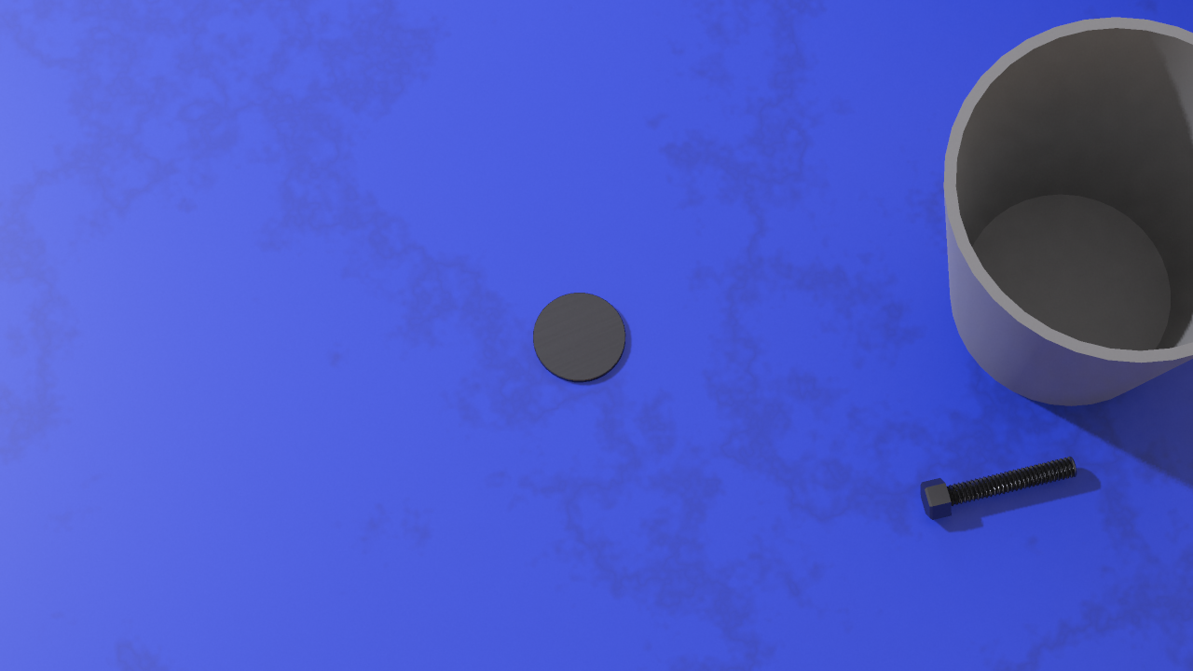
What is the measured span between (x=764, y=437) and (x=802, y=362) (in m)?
0.024

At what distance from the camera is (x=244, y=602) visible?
67.0 centimetres

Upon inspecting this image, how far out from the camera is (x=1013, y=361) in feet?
2.136

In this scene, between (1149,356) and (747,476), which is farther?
(747,476)

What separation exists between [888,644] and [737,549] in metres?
0.047

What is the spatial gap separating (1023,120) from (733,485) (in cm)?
12.5

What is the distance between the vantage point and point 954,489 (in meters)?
0.673

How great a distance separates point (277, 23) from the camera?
0.721 meters

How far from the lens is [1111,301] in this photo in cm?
69.3

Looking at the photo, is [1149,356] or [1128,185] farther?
[1128,185]

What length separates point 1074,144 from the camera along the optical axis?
0.678m

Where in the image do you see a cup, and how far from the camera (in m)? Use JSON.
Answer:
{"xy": [1076, 211], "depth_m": 0.701}

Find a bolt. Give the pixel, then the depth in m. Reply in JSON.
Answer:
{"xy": [1008, 481], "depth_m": 0.674}

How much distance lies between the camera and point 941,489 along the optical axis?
67.1cm

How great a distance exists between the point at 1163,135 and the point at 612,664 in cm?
20.2

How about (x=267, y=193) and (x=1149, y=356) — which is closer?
(x=1149, y=356)

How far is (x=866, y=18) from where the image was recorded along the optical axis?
72.3 cm

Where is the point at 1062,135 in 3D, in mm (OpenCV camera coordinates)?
(125, -54, 673)

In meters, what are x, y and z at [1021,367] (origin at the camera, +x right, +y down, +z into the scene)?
(0.111, 0.008, 0.652)
